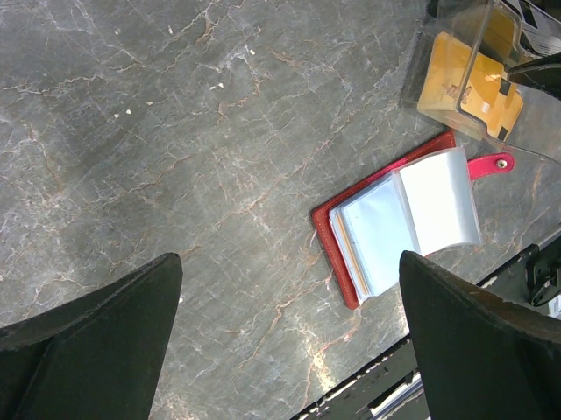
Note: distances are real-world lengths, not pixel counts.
Input: Point (234, 245) from point (308, 136), distance?
Output: 9.9 centimeters
Input: camera to point (308, 136) distance pls
Output: 28.7 centimeters
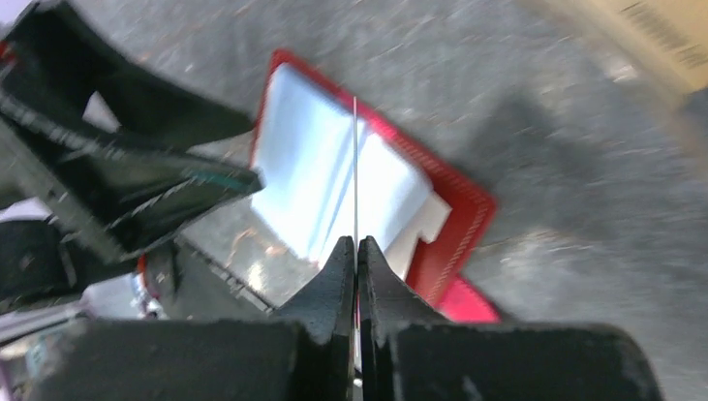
Input: Point (256, 305) from point (554, 295), distance?
Output: 23.6 centimeters
Input: camera to point (108, 67) distance pls
Output: 23.2 centimeters
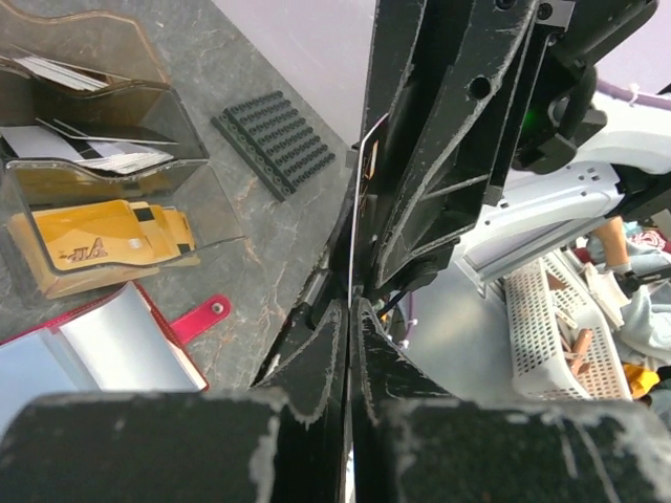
Input: Point (601, 281) from point (116, 33), distance?
Output: 130.1 centimeters
Input: camera to point (353, 88) distance pls
Output: 71.5 centimeters
